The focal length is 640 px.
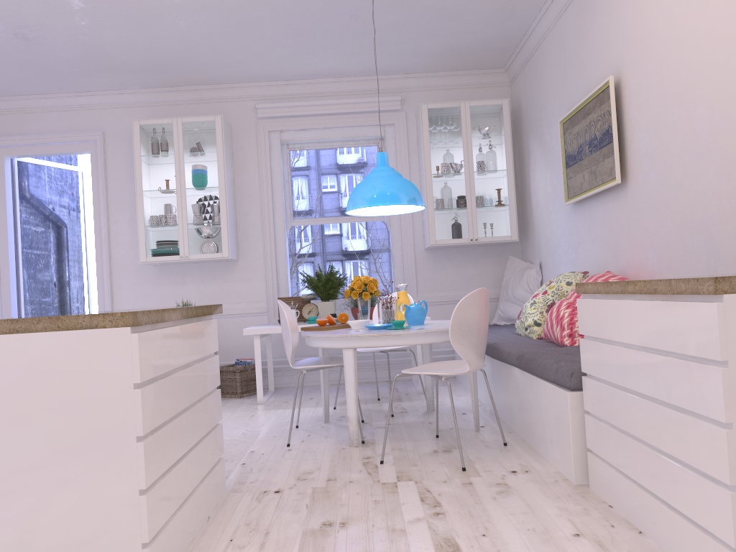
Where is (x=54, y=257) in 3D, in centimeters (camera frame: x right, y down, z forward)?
(-332, -19, 676)

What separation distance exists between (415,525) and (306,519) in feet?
1.41

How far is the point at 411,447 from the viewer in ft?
11.4

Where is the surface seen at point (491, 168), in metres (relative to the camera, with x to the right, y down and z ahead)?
(1.12, -0.98, 5.80)

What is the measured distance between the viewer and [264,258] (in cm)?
614

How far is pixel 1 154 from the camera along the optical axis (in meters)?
6.20

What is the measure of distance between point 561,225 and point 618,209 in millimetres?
1085

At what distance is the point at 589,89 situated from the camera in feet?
13.8

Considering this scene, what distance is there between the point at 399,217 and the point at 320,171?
2.98 ft

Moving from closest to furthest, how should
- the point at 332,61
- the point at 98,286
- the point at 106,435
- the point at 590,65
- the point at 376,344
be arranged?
the point at 106,435
the point at 376,344
the point at 590,65
the point at 332,61
the point at 98,286

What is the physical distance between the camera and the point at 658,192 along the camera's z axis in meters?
3.33

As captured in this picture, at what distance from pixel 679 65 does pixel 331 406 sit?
323 centimetres

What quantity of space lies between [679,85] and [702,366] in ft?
6.21

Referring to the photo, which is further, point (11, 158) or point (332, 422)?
point (11, 158)

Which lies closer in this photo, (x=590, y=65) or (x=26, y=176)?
(x=590, y=65)

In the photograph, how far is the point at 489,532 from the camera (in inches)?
86.8

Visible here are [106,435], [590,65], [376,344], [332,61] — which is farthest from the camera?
[332,61]

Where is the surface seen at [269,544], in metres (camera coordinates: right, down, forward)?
(-0.34, 0.94, 2.22)

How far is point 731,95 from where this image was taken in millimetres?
2650

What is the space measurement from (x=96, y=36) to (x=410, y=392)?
147 inches

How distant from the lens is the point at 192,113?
6.18 m

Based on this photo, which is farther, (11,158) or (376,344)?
(11,158)

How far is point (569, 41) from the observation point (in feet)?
14.8
